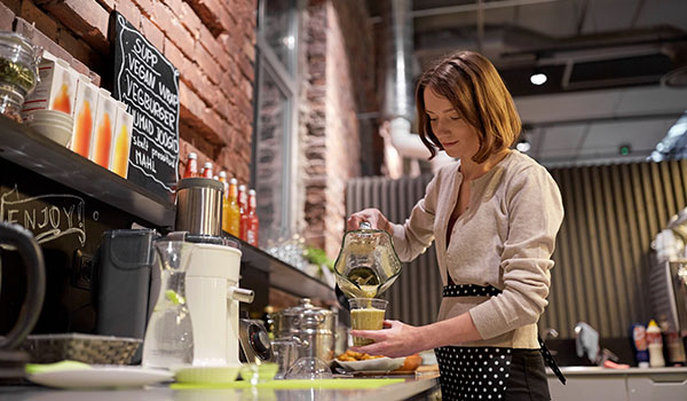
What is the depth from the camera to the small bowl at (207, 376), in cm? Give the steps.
Opposite edges: (174, 375), (238, 374)
Real size across the view: about 11.8 cm
Size in the image = sqrt((238 - 174)^2 + (375 - 374)^2) = 64 px
Focal length: about 610 px
Depth = focal length * real size / size in the image = 610 * 11.8 / 64 = 112.5 cm
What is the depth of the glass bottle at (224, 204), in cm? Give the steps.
Opposite edges: (223, 170), (226, 231)
Real size across the view: about 22.8 cm
Size in the image = sqrt((226 - 223)^2 + (231 - 170)^2) = 61 px
Depth = focal length * real size / size in the image = 610 * 22.8 / 61 = 228.0 cm
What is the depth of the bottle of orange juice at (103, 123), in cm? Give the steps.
Opposite edges: (109, 92), (100, 165)
Real size across the view: about 18.5 cm
Size in the image = sqrt((109 - 100)^2 + (165 - 92)^2) = 74 px
Depth = focal length * real size / size in the image = 610 * 18.5 / 74 = 152.5 cm
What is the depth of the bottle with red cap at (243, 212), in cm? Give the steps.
Opposite edges: (243, 184), (241, 238)
Real size across the view: about 22.3 cm
Size in the image = sqrt((243 - 241)^2 + (238 - 184)^2) = 54 px
Depth = focal length * real size / size in the image = 610 * 22.3 / 54 = 251.9 cm
